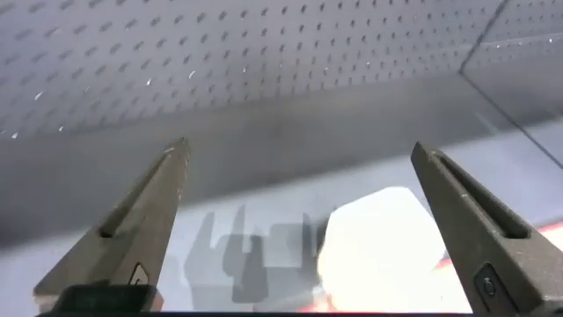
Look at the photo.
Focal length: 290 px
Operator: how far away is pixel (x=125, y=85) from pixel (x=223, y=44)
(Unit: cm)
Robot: 14.1
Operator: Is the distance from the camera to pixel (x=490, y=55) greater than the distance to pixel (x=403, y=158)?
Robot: Yes
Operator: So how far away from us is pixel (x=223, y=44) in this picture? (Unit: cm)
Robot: 37.9
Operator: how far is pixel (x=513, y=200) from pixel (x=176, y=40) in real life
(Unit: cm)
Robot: 47.4
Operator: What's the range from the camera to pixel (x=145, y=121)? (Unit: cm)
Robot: 42.2
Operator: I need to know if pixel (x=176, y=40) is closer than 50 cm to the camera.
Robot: Yes
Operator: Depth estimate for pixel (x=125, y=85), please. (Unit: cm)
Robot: 38.2
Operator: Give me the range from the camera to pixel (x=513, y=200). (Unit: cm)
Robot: 36.6
